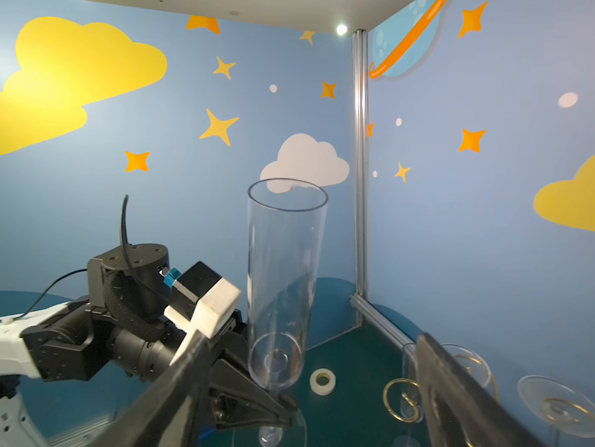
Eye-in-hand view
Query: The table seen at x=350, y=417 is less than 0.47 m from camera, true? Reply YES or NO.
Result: NO
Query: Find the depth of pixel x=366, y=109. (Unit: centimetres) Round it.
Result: 79 cm
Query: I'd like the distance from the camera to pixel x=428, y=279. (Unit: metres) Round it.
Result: 0.69 m
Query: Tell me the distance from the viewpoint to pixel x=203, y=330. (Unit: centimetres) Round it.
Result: 21 cm
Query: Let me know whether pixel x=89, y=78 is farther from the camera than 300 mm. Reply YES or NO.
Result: YES
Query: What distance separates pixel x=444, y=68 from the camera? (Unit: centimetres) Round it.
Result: 53 cm
